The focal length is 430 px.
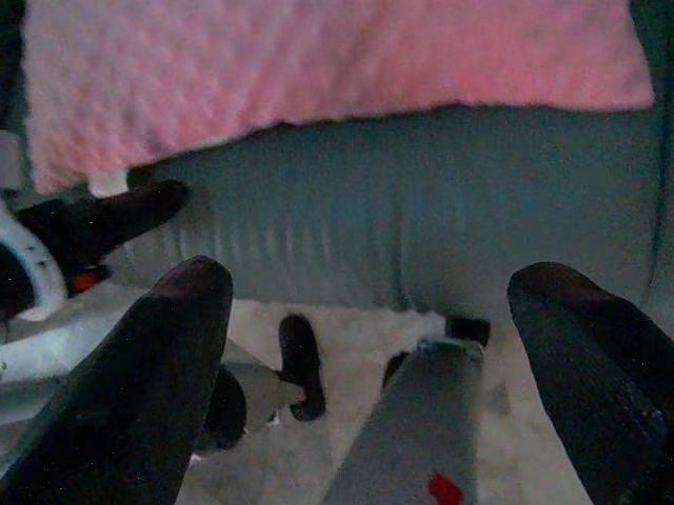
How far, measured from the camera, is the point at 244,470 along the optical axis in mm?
861

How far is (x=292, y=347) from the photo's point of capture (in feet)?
2.55

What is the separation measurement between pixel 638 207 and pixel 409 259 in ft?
0.43

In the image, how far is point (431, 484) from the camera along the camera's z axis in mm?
198

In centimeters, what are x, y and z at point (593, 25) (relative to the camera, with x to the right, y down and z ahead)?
(12.3, -10.8, 20.2)

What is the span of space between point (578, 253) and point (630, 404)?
0.676ft

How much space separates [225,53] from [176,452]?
0.24 metres

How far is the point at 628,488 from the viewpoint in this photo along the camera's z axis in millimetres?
64

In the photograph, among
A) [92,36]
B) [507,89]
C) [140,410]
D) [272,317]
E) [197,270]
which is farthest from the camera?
[272,317]

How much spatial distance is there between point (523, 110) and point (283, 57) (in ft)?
0.45

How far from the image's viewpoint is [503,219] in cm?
25.0

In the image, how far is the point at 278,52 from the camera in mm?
239

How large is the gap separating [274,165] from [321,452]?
0.66 meters

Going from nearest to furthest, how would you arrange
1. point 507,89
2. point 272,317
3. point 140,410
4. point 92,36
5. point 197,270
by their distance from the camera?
point 140,410 → point 197,270 → point 507,89 → point 92,36 → point 272,317

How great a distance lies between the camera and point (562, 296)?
8.3cm

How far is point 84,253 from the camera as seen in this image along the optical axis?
278 mm

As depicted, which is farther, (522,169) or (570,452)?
(522,169)

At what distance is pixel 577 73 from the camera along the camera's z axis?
8.30 inches

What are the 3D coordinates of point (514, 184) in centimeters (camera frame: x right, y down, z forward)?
(10.2, -3.8, 24.3)

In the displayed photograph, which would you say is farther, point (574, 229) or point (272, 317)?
point (272, 317)

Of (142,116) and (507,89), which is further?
(142,116)

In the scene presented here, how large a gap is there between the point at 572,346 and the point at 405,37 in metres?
0.19

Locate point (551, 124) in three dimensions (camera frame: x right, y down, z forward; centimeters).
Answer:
(11.7, -6.9, 23.2)
